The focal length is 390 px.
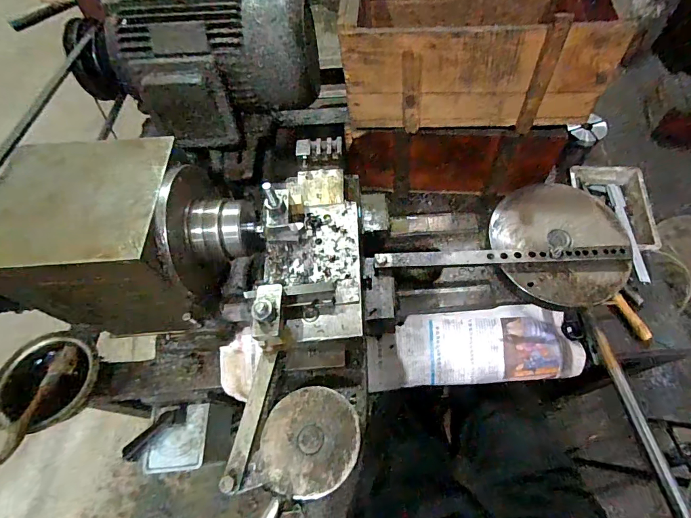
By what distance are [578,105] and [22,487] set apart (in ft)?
5.653

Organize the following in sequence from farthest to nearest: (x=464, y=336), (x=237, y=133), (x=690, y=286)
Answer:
(x=690, y=286)
(x=237, y=133)
(x=464, y=336)

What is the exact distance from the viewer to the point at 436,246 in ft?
1.876

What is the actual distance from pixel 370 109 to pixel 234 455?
1.507 ft

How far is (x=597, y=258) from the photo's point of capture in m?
0.472

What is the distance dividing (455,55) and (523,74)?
0.095 meters

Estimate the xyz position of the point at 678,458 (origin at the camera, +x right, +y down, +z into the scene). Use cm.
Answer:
(50.7, 30.4, 54.2)

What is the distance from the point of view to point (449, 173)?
674mm

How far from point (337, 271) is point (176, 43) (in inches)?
16.89

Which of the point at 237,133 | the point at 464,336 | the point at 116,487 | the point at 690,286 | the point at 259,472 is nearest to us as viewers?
the point at 259,472

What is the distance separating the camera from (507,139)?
22.67 inches

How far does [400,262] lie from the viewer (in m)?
0.502

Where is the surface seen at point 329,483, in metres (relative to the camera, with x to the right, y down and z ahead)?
(-0.012, 0.216, 0.384)

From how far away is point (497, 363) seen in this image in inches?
21.88

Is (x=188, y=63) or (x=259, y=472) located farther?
(x=188, y=63)

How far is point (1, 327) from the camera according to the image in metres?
1.567

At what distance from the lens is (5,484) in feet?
4.165

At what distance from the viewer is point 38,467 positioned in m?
1.296

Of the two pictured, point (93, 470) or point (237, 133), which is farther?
point (93, 470)

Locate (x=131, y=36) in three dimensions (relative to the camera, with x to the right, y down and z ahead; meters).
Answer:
(-0.308, -0.327, 0.592)

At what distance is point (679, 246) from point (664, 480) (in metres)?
1.409

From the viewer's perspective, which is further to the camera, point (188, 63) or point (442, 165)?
point (442, 165)

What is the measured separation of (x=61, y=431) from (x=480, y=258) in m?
1.448
